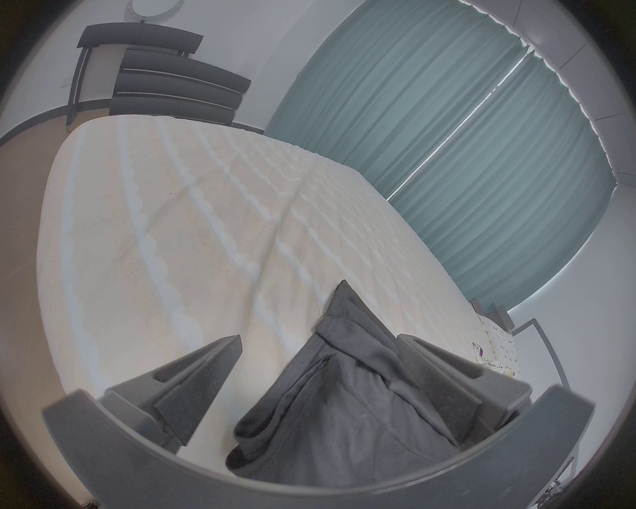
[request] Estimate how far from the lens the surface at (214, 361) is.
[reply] 6 centimeters
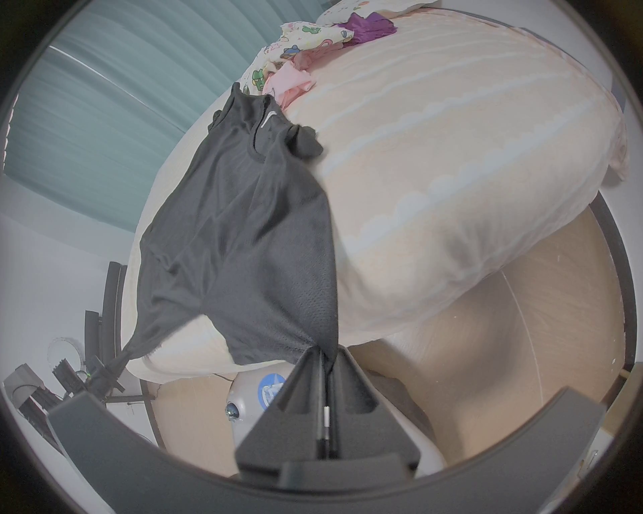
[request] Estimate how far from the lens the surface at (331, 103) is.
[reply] 18 centimeters
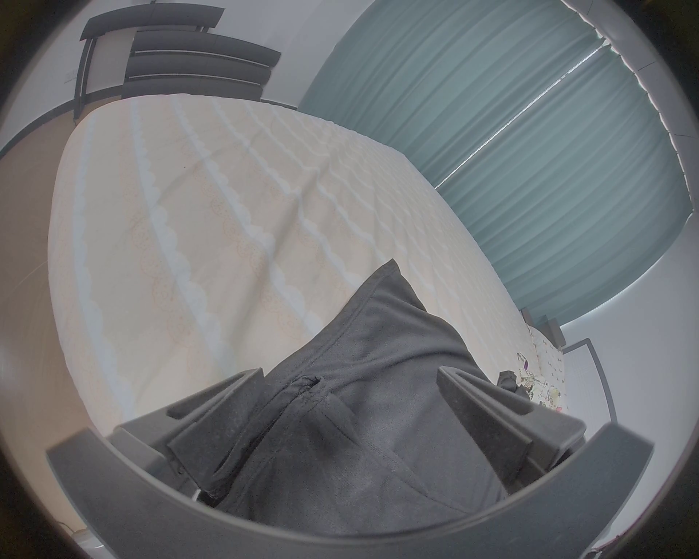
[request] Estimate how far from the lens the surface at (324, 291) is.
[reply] 19 centimeters
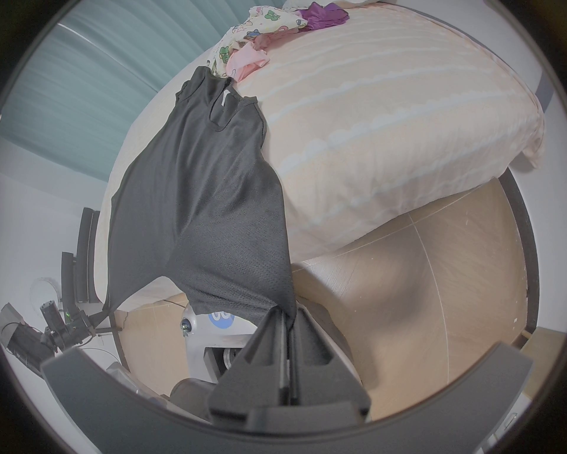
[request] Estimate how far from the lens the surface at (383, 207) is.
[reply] 18 centimeters
